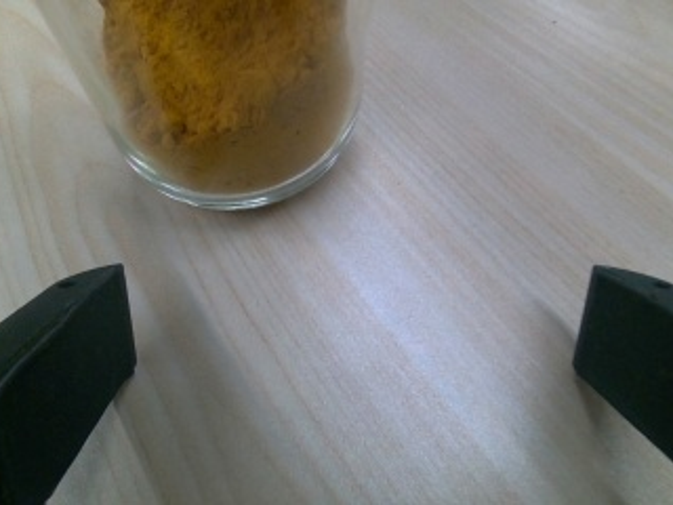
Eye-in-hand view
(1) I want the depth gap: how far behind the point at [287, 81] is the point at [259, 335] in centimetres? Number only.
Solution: 2.2
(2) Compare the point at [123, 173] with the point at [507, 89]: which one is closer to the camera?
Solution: point at [123, 173]
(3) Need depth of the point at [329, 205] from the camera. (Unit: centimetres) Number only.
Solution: 16.4
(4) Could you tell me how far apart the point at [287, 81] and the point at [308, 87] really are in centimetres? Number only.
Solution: 0.8
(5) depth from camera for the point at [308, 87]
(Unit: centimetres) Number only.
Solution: 12.5
